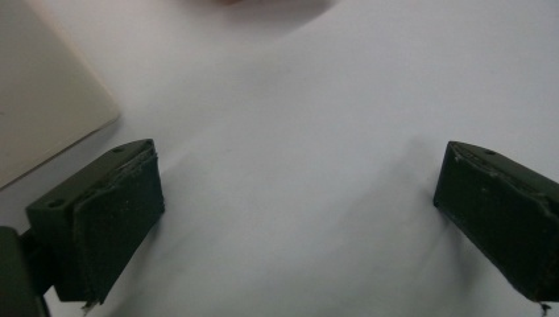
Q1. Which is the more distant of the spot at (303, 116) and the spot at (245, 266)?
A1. spot at (303, 116)

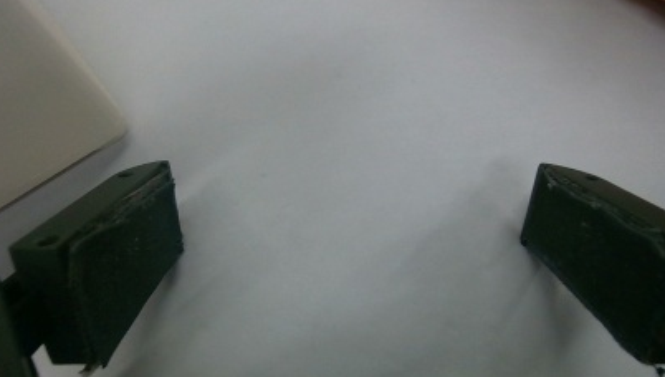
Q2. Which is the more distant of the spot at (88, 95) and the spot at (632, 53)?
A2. spot at (632, 53)

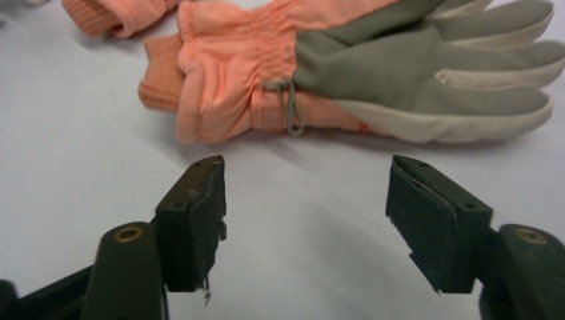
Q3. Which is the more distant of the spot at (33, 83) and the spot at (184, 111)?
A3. spot at (33, 83)

